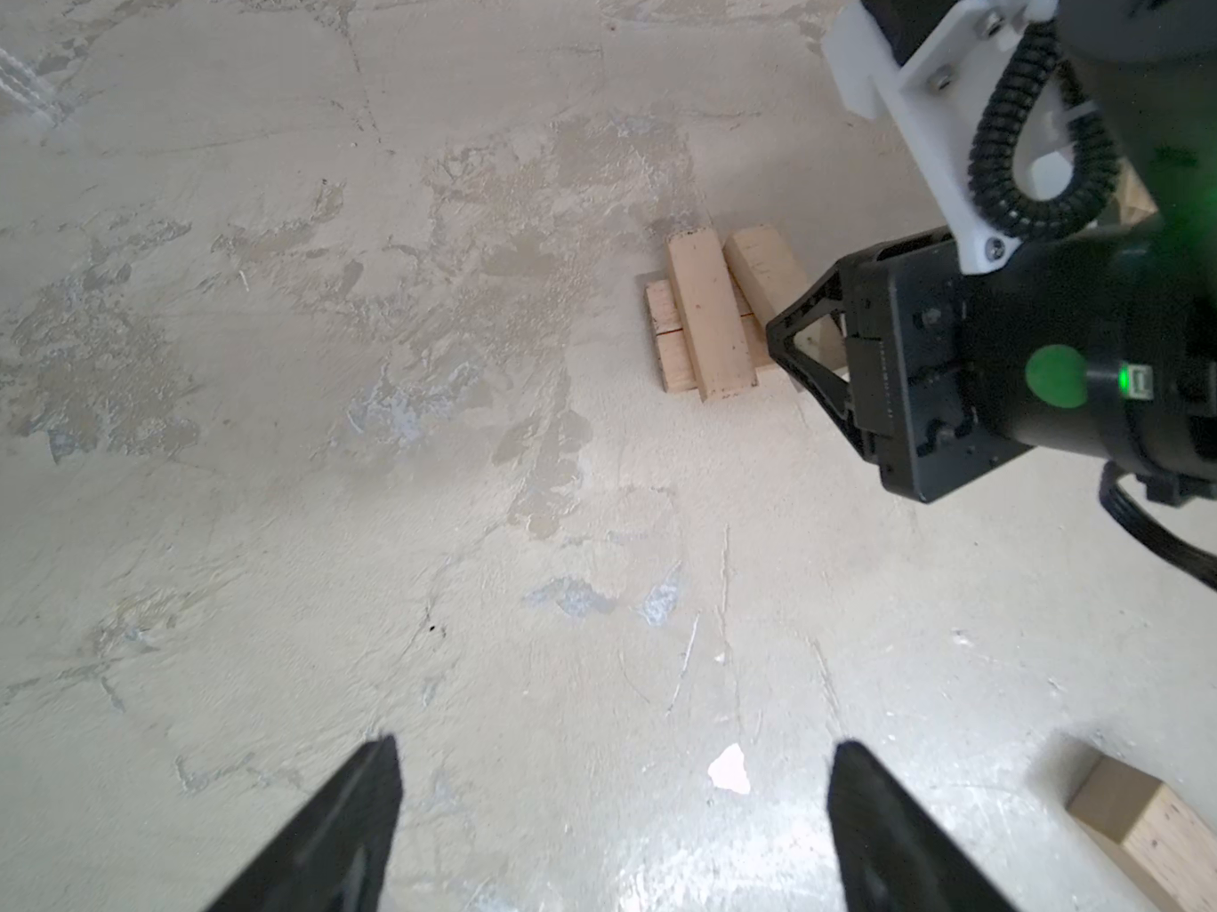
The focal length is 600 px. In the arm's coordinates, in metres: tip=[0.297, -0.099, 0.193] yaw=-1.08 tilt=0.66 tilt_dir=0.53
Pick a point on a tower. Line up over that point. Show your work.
Tower: at (705, 328)
Going straight down, the gripper lands at: (620, 579)
Offset right in the picture: about 0.039 m
Offset up in the picture: about 0.105 m
Picture right, in the arm's axes = (cos(yaw), sin(yaw)) = (cos(-1.08), sin(-1.08)) = (0.471, -0.882)
Picture up, in the arm's axes = (-sin(yaw), cos(yaw)) = (0.882, 0.471)
Move = offset right * picture right + offset up * picture up = 0.039 * (0.471, -0.882) + 0.105 * (0.882, 0.471) = (0.111, 0.015) m
Target = tip + move = (0.297, -0.099) + (0.111, 0.015) = (0.408, -0.084) m
Distance to move = sqrt(0.111^2 + 0.015^2) = 0.112 m
Lined up to begin with (within 0.02 m)? 0.112 >= 0.02, so no
